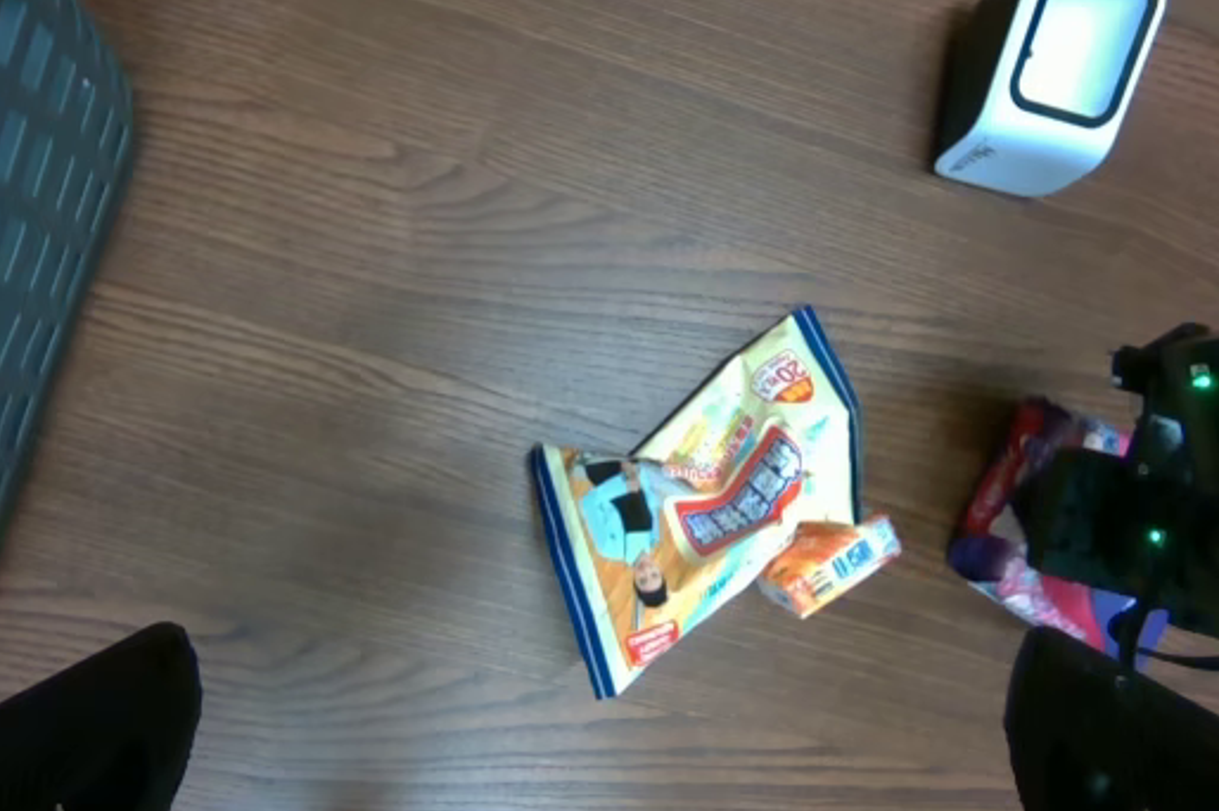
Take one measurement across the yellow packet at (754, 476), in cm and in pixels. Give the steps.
Physical size ≈ 19.8 cm
Opposite edges: (560, 580), (859, 421)
Apparent size = √((859 - 560)² + (580 - 421)²) = 339 px
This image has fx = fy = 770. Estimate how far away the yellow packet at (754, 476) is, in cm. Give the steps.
Depth = focal length · physical size / apparent size = 770 · 19.8 / 339 = 45.0 cm
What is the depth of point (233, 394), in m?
0.428
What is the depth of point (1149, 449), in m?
0.367
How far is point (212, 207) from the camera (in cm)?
43.0
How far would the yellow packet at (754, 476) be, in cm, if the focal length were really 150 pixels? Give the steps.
Depth = focal length · physical size / apparent size = 150 · 19.8 / 339 = 8.8 cm
